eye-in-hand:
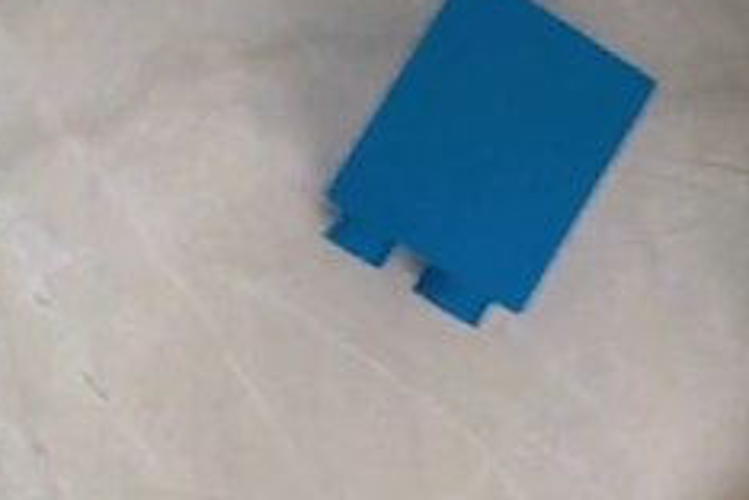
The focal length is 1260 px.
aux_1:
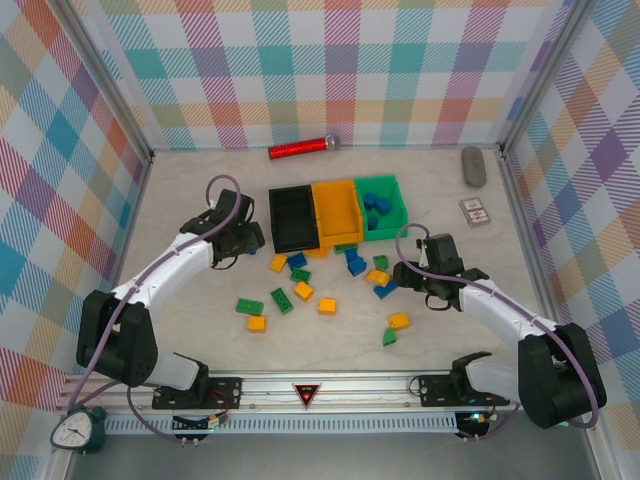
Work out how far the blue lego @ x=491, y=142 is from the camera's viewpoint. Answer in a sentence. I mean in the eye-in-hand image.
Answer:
In camera coordinates, the blue lego @ x=491, y=142 has a depth of 17.2 centimeters.
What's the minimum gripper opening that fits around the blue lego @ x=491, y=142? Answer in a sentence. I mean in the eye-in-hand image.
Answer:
A gripper closing on the blue lego @ x=491, y=142 needs an opening of about 3.1 centimeters.
